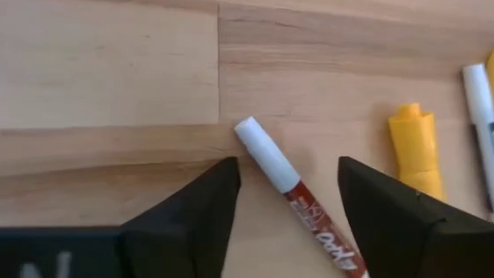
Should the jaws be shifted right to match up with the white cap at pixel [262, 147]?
no
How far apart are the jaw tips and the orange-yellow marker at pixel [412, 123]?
about 4.8cm
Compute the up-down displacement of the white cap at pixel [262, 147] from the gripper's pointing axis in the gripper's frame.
1.7cm up
